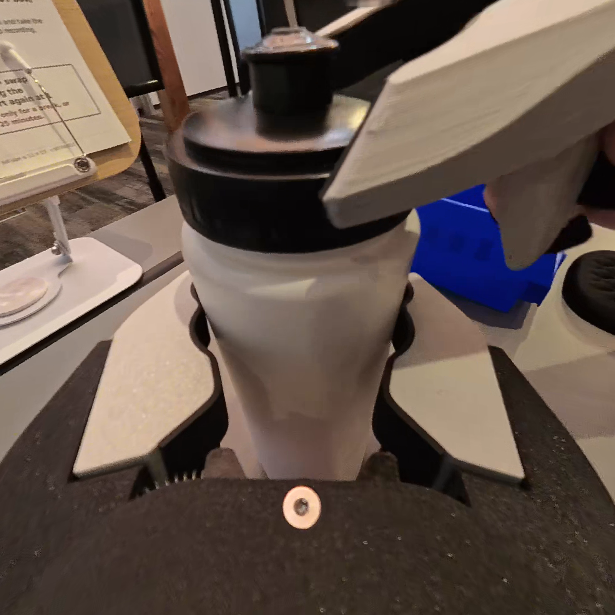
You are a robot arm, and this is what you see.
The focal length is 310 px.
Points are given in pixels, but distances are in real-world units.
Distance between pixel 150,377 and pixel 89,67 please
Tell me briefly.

Around 34 cm.

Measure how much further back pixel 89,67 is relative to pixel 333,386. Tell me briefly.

Roughly 16 cm.

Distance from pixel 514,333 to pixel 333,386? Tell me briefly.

About 26 cm.

